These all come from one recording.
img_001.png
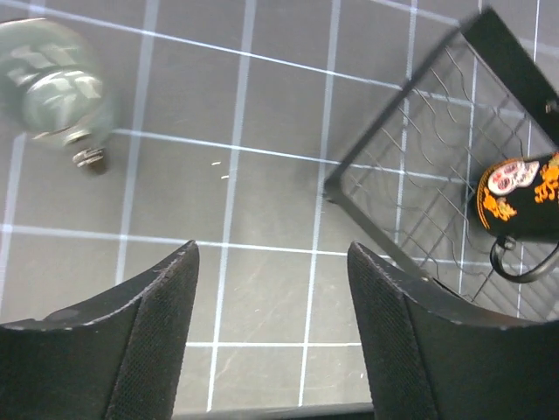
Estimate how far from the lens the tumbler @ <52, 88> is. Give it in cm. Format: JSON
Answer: {"answer_cm": 26.2}
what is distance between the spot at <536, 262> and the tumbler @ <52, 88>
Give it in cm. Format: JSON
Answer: {"answer_cm": 61.8}
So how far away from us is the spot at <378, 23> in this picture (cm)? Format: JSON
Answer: {"answer_cm": 43.5}
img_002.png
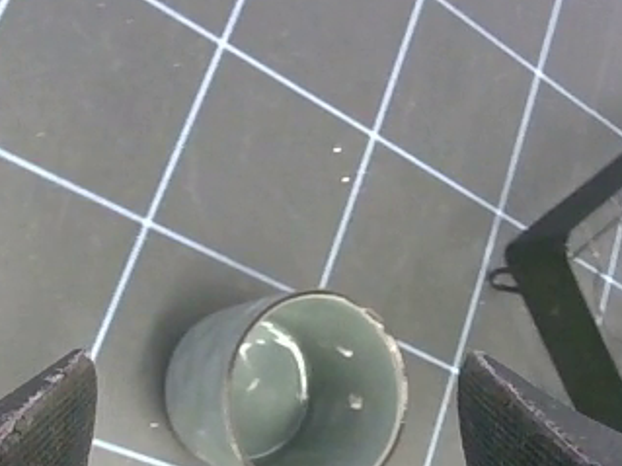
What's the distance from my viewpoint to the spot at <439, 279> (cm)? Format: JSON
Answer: {"answer_cm": 46.9}
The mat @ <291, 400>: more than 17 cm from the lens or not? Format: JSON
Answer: {"answer": true}
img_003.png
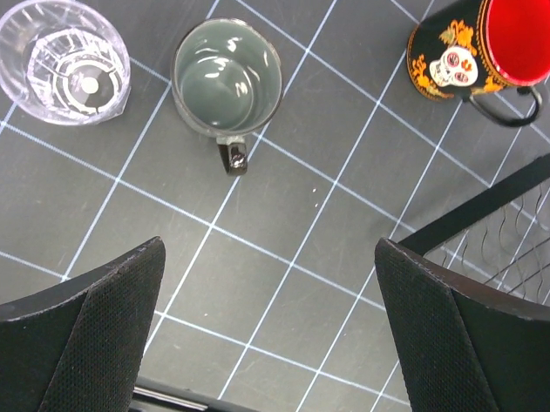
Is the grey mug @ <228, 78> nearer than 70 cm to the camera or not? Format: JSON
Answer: {"answer": true}
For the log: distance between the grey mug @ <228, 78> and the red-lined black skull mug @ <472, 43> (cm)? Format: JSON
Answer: {"answer_cm": 23.6}
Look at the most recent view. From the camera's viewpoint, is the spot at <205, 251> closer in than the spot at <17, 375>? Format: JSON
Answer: {"answer": false}
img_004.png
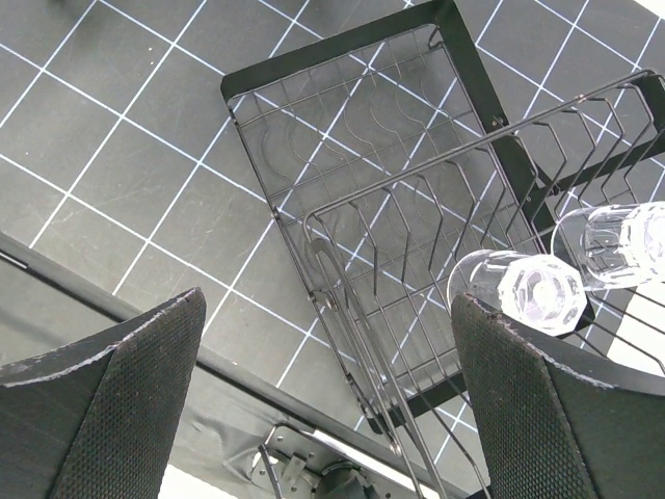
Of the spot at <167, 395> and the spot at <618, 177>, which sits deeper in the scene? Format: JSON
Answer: {"answer": "spot at <618, 177>"}
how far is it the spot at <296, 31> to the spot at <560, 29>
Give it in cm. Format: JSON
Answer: {"answer_cm": 36.3}
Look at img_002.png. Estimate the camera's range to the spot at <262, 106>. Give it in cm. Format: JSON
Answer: {"answer_cm": 42.5}
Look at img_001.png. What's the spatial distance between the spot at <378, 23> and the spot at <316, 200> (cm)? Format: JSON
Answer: {"answer_cm": 24.4}
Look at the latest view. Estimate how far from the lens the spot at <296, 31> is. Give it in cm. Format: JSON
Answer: {"answer_cm": 50.8}
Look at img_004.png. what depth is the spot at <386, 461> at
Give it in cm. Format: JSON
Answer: {"answer_cm": 47.8}
